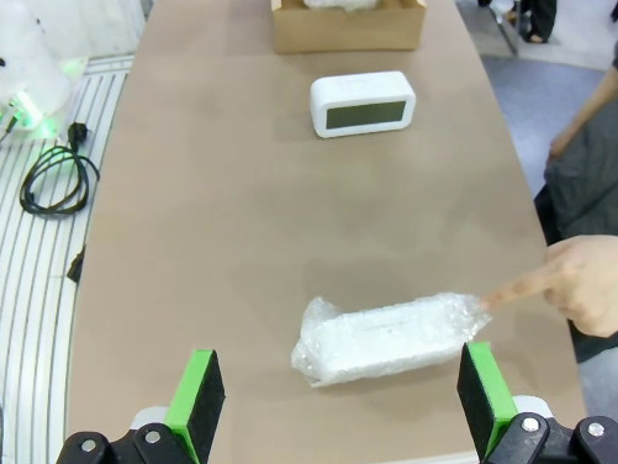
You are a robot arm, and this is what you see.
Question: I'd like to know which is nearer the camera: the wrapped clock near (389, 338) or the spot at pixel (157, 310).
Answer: The wrapped clock near (389, 338)

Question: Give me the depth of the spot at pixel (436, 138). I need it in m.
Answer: Approximately 0.616 m

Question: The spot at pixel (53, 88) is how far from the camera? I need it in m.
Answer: Approximately 0.782 m

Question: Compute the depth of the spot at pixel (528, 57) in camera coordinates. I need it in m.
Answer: Approximately 2.072 m

